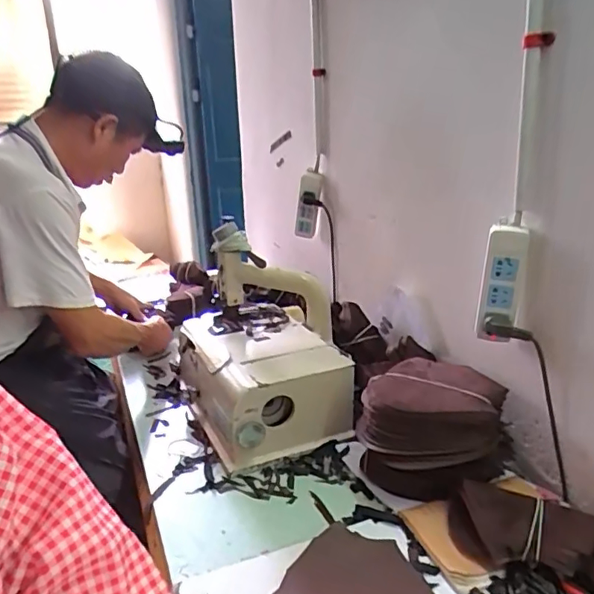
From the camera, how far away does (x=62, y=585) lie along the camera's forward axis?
321 mm

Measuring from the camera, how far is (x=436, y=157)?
1012mm

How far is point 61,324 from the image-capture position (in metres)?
0.892

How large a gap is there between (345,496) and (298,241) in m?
0.771

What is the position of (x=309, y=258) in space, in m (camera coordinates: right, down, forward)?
(0.033, -0.102, 1.417)

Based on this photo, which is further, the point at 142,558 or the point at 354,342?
the point at 354,342

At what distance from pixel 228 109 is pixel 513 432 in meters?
1.948

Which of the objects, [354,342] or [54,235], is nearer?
[54,235]

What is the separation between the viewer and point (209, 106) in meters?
2.512

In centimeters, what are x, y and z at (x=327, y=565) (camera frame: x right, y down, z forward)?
(3.8, 33.5, 66.5)

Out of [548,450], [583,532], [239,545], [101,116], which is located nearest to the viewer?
[583,532]

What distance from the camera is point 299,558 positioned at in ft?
2.200

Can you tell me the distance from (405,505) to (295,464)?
0.603 ft

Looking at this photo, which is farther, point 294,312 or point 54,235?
point 294,312

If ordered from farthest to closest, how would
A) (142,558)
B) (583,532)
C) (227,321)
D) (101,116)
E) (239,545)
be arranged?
(227,321) → (101,116) → (239,545) → (583,532) → (142,558)

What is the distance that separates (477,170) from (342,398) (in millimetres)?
520

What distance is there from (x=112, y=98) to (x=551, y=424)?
915mm

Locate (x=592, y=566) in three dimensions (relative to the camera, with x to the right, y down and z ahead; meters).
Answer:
(0.341, 0.311, 0.617)

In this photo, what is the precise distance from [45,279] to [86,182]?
0.224 metres

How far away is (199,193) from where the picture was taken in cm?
276.8

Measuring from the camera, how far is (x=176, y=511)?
78.3 cm

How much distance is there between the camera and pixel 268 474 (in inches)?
33.26

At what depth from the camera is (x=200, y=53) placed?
8.102ft
